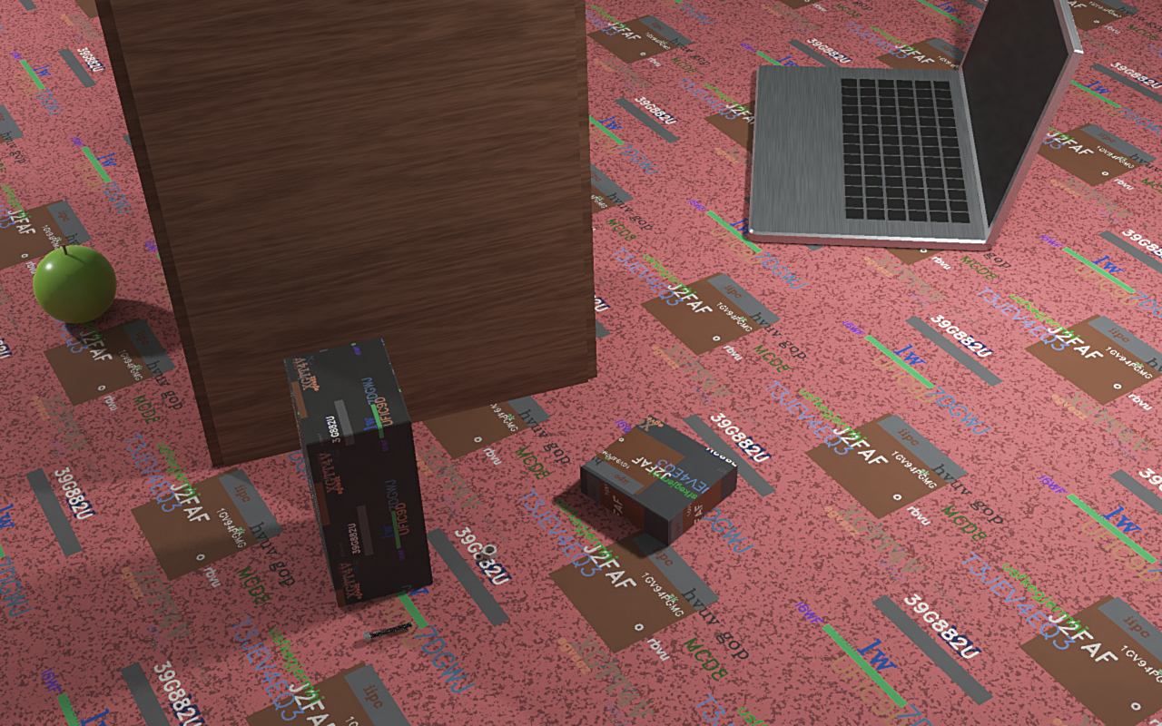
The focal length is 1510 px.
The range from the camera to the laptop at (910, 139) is 1484 millimetres.
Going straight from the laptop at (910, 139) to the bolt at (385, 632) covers 763 millimetres.
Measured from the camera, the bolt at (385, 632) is 1025 millimetres away.
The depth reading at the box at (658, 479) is 1101 millimetres.
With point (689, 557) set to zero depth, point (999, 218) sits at 253 millimetres.
